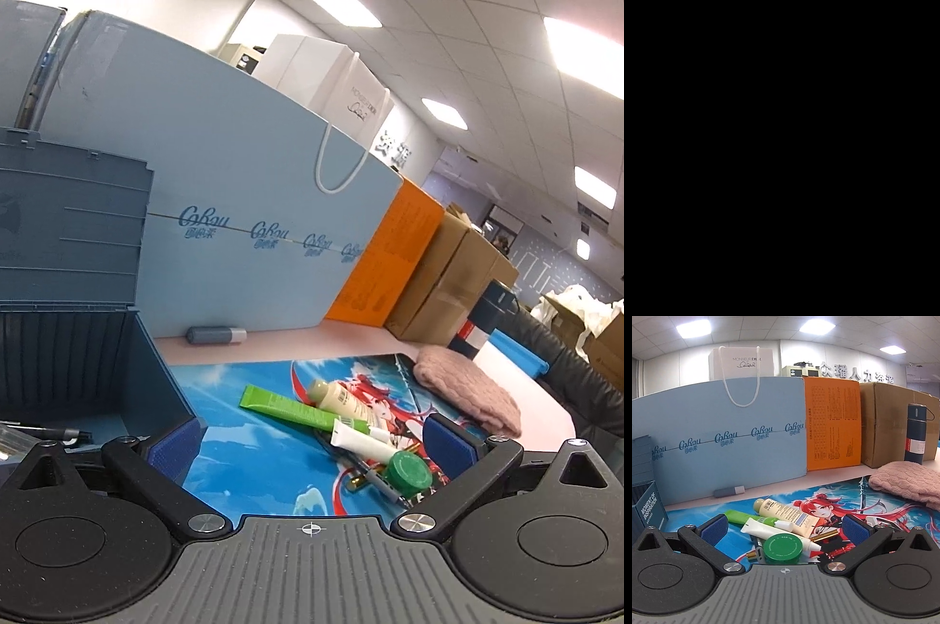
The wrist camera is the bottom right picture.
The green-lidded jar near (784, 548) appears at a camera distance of 20 cm.
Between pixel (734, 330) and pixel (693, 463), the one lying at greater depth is pixel (734, 330).
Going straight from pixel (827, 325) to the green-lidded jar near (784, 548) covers 386 cm.
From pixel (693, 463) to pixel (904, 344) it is 484 cm.
